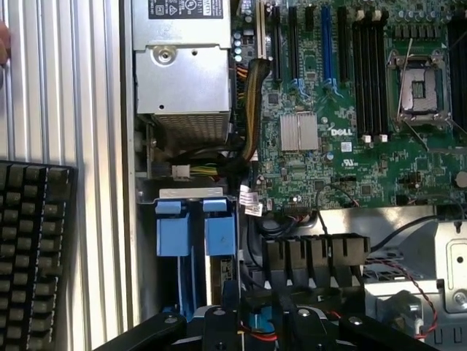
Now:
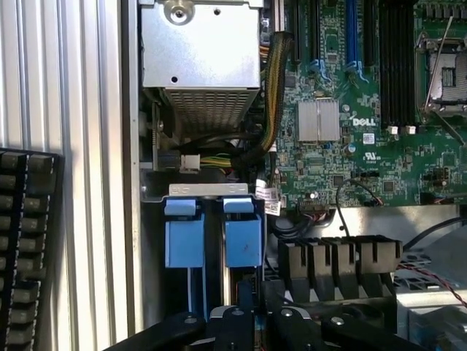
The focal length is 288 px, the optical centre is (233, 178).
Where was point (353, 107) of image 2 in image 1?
[331, 119]
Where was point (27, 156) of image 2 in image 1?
[46, 169]
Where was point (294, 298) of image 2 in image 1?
[273, 287]
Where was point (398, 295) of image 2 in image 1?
[366, 285]
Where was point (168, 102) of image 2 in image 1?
[159, 123]
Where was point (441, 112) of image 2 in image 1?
[412, 121]
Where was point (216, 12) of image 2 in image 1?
[194, 53]
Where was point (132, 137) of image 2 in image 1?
[129, 152]
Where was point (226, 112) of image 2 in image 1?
[210, 129]
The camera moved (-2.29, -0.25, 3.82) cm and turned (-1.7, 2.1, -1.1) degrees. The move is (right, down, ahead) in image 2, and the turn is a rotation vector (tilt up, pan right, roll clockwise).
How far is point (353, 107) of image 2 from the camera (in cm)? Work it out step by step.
Match in image 1: (331, 119)
Lens distortion: small
Without the rotation = (331, 119) rotated by (1.7, -2.1, 1.1) degrees = (321, 113)
Shift in x = 321 − 353 = -32 px
Pixels from centre = 321 − 233 = 88 px
Depth = (focal length × move right − pixels from centre × move ahead) ÷ shift = (288 × (-2.29) − 88 × 3.82) ÷ (-32) = (-659.52 − 336.16) ÷ (-32) = -995.68 ÷ (-32) = 31.1 cm
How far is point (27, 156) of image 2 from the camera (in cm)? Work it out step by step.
Match in image 1: (46, 169)
Lens distortion: small
Without the rotation = (46, 169) rotated by (1.7, -2.1, 1.1) degrees = (31, 156)
Shift in x = 31 − 27 = 4 px, too small to triangulate
Depth ≈ 27.3 cm
